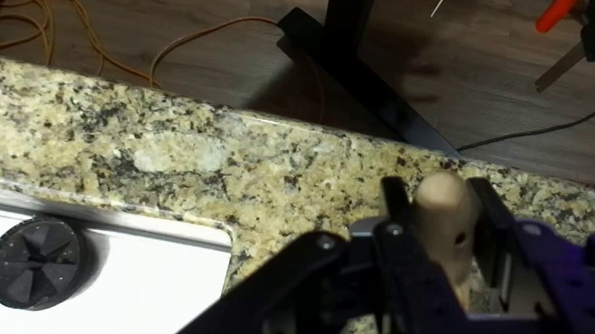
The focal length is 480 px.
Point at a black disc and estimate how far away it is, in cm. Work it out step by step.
Location: (33, 263)
Endpoints: (35, 217), (39, 310)
Apparent size = √((39 - 35)² + (310 - 217)²) = 93 px
Actual size ≈ 8.6 cm
Distance from the camera = focal length × actual size / apparent size = 480 × 8.6 / 93 = 44.4 cm
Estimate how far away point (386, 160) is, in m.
0.373
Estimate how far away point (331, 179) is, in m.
0.362
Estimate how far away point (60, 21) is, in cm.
122.0
